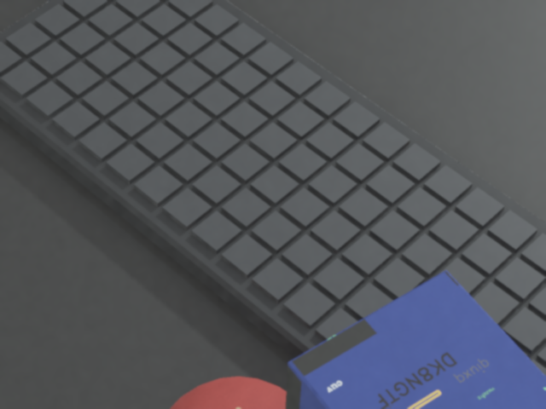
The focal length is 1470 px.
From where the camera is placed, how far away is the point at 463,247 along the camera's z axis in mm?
663

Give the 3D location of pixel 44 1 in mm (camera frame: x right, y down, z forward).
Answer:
(-120, -107, 774)

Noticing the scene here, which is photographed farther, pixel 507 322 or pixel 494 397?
pixel 507 322

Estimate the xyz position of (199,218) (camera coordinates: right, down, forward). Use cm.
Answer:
(-3.4, 0.6, 66.7)

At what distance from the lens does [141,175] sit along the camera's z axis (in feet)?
2.24

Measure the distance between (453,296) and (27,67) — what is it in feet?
1.07

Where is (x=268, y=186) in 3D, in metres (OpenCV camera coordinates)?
(-0.002, -0.008, 0.679)

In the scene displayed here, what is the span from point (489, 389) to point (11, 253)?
0.30 meters

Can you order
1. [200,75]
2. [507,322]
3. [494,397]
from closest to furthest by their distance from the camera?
[494,397]
[507,322]
[200,75]

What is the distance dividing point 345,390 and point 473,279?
8.62 inches

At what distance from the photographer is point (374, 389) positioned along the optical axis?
1.450ft

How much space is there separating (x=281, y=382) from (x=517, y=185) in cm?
15.9

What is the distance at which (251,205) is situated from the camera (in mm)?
671

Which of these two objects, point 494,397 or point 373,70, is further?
point 373,70

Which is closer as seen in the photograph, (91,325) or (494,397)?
(494,397)

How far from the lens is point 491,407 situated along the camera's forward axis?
43.9cm

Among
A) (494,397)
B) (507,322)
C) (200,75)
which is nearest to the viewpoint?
(494,397)

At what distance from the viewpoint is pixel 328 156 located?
0.69 meters

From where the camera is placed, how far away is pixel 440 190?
2.230ft

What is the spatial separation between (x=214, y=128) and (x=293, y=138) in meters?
0.04

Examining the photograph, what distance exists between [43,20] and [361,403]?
367 millimetres

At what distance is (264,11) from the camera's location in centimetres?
77.4

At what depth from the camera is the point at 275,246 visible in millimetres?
657
